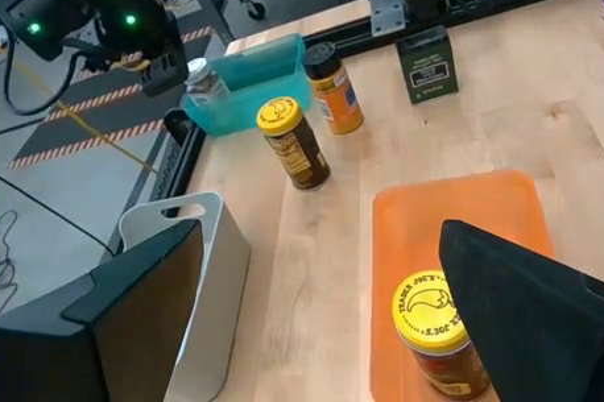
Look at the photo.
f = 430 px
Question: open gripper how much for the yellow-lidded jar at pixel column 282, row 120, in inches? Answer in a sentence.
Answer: The span of the yellow-lidded jar at pixel column 282, row 120 from edge to edge is 1.8 inches.

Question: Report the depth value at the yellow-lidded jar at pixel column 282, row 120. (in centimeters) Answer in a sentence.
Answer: In camera coordinates, the yellow-lidded jar at pixel column 282, row 120 has a depth of 44.5 centimeters.

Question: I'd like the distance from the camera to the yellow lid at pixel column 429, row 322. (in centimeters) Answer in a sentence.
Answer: The yellow lid at pixel column 429, row 322 sits 24.4 centimeters from the camera.

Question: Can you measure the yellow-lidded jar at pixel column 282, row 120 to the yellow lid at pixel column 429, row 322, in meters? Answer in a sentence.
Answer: Measured in 3D, the distance from the yellow-lidded jar at pixel column 282, row 120 to the yellow lid at pixel column 429, row 322 is 0.258 meters.

